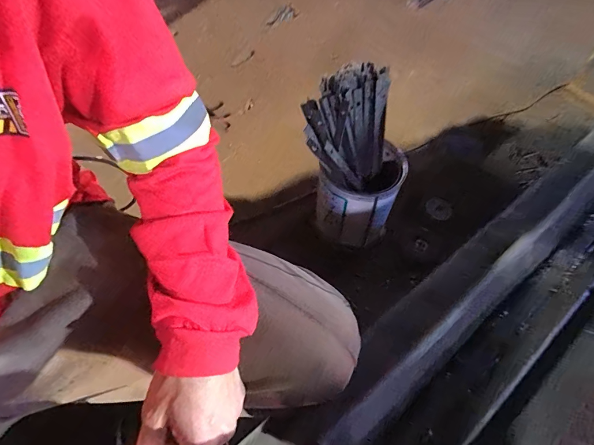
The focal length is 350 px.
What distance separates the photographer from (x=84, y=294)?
33.0 centimetres

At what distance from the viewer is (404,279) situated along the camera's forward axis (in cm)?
74.7

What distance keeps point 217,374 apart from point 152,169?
0.19 m

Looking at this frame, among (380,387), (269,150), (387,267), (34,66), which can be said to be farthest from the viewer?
(269,150)

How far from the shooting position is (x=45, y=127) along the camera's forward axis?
0.23 metres

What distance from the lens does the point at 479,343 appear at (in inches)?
16.81

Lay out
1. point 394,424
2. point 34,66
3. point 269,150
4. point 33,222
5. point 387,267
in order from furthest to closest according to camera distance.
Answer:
point 269,150, point 387,267, point 394,424, point 33,222, point 34,66

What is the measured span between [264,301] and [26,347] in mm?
208

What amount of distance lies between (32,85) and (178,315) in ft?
0.60

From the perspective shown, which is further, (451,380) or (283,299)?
(451,380)

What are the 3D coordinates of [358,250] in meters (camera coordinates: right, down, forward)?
(0.140, 0.063, 0.781)

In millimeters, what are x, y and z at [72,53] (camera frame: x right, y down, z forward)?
(-139, -105, 228)

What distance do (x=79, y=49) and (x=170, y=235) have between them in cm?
15.1

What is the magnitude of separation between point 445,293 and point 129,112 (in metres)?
0.43

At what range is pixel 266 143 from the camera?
144.2 centimetres

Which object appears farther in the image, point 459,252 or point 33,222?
point 459,252

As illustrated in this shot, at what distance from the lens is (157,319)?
0.30 m

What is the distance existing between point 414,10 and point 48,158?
1.57 m

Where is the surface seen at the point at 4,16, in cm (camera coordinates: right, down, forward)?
(-14.9, -10.5, 18.9)

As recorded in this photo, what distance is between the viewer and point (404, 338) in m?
0.47

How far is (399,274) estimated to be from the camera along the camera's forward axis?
0.75m

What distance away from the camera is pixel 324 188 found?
0.67 m

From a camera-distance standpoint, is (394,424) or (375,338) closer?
(394,424)
